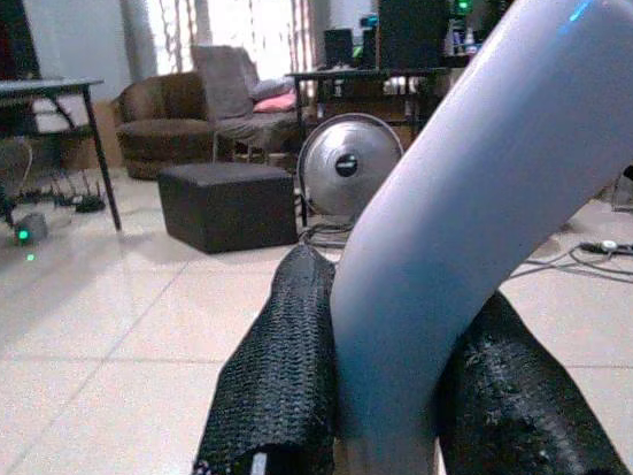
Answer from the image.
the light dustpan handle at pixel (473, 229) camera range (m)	0.060
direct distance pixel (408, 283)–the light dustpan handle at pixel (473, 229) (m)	0.011
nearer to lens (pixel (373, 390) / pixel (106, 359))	pixel (373, 390)
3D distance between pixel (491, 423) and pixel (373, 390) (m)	0.018
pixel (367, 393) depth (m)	0.070
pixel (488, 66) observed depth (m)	0.063
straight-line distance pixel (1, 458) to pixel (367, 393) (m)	1.098
